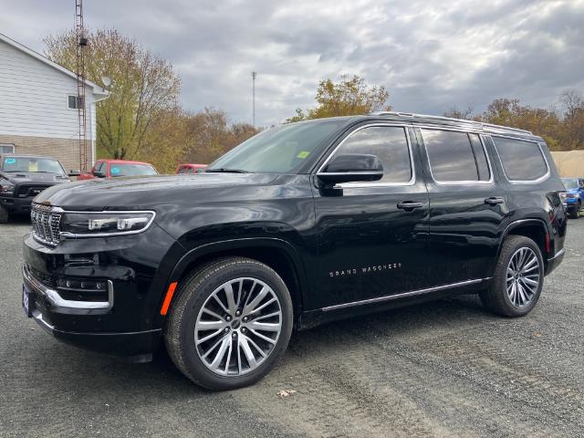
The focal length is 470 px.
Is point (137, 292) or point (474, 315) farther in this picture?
point (474, 315)

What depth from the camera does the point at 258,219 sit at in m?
3.05

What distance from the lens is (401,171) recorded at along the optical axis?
393 centimetres

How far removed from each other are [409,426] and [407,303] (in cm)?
137

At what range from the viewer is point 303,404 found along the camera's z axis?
2.90 m

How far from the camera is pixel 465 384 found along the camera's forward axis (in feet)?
10.6

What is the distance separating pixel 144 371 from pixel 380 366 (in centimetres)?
171

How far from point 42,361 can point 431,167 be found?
3.47m

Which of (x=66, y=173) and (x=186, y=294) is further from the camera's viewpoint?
(x=66, y=173)

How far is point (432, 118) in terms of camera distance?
4.39 meters

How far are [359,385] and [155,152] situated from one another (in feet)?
102

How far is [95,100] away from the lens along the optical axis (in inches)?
927

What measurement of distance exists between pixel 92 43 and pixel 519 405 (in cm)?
3217

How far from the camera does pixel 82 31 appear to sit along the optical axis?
28109 mm

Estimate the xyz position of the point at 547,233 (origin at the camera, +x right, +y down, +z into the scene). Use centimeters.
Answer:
(273, 15, 501)

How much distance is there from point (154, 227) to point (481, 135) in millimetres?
3477

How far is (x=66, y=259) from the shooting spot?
8.80 feet

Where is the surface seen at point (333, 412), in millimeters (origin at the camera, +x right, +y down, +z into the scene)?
(248, 1159, 2807)

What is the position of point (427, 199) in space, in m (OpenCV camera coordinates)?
(1.13, -0.16, 3.92)

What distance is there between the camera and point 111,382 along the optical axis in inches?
124

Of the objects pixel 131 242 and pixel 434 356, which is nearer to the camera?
pixel 131 242

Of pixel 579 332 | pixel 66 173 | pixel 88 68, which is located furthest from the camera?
pixel 88 68

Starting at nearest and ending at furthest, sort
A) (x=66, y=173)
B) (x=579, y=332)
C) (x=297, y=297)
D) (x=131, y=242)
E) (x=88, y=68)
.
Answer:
(x=131, y=242), (x=297, y=297), (x=579, y=332), (x=66, y=173), (x=88, y=68)
